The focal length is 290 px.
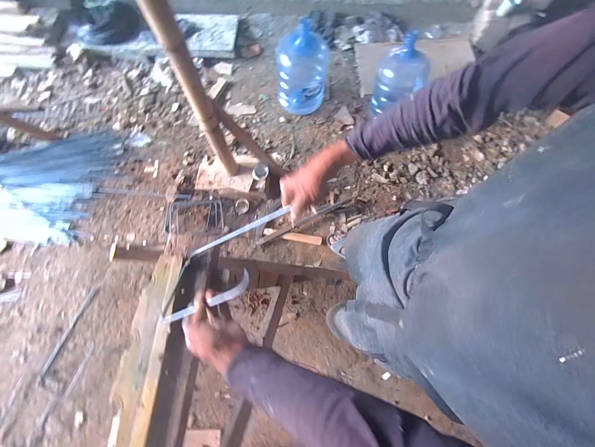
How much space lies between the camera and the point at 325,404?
13.22 inches

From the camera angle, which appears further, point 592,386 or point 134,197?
point 134,197

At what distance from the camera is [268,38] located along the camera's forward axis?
7.172ft

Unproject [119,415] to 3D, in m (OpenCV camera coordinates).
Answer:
(-0.361, 0.388, 0.580)

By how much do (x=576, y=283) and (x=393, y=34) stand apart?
2469 millimetres

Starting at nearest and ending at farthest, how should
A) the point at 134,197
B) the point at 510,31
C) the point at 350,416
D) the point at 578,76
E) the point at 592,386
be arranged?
the point at 592,386, the point at 578,76, the point at 350,416, the point at 134,197, the point at 510,31

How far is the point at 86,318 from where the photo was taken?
1378 mm

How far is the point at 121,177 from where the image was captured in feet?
5.54

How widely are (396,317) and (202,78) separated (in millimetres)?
2038

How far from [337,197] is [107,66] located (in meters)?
1.91

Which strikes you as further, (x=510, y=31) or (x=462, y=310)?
(x=510, y=31)

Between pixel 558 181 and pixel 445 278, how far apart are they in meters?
0.14

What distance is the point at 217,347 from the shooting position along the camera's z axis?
1.409 ft

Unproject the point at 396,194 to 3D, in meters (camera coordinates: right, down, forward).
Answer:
(0.593, -0.174, 1.723)

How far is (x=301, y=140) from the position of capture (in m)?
1.82

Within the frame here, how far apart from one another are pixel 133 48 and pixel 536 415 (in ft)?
8.54

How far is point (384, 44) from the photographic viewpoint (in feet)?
6.90

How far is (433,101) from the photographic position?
0.38 metres

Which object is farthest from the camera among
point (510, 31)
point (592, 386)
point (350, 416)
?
point (510, 31)

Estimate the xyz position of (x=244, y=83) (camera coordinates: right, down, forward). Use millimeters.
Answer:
(-369, -974, 1990)

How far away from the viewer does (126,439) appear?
1.841 ft

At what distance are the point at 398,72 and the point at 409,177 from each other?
1.958 feet

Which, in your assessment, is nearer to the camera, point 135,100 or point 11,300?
point 11,300
